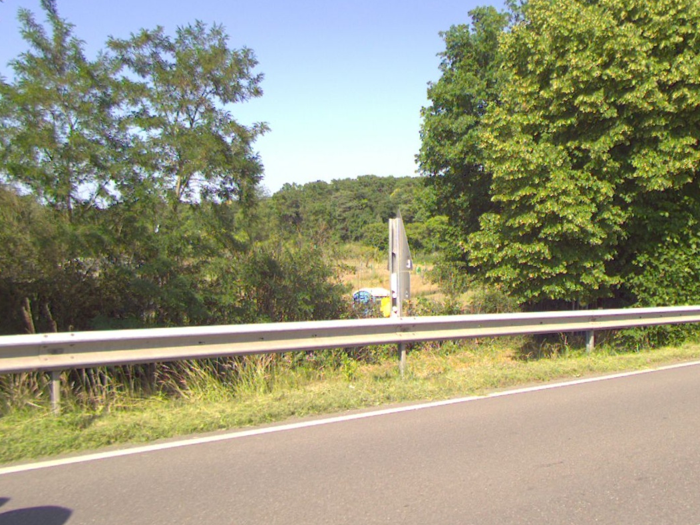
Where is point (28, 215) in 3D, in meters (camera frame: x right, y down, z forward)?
(-7.67, -1.09, 15.71)

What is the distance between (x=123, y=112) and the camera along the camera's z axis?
1575 cm

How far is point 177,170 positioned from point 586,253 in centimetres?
1055

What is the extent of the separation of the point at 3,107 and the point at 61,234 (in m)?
2.88

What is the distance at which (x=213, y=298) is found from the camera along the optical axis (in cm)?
1785

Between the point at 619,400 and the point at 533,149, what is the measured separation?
8.44m

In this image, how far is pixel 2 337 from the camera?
17.7 ft

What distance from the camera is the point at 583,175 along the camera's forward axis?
14954 millimetres

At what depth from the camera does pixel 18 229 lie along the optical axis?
16631 mm

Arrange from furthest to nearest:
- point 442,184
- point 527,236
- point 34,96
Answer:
1. point 442,184
2. point 527,236
3. point 34,96

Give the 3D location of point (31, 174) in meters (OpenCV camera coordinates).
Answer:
(-8.41, -2.24, 17.37)

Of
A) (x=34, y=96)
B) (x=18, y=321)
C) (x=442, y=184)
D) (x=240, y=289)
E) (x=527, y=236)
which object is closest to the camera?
(x=18, y=321)

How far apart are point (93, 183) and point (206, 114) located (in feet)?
10.4

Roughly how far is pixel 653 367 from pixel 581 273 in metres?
6.24

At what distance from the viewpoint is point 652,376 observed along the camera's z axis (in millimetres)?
8838

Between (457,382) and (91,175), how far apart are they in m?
12.8

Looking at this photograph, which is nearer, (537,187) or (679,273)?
(537,187)

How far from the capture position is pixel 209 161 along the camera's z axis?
46.6ft

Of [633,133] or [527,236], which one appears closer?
[633,133]

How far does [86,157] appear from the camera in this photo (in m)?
14.3

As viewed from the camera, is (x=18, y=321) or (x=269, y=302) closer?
(x=18, y=321)

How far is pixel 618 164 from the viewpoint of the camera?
15.3 m

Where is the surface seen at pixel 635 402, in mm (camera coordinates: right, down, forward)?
(3146, 1480, 7201)
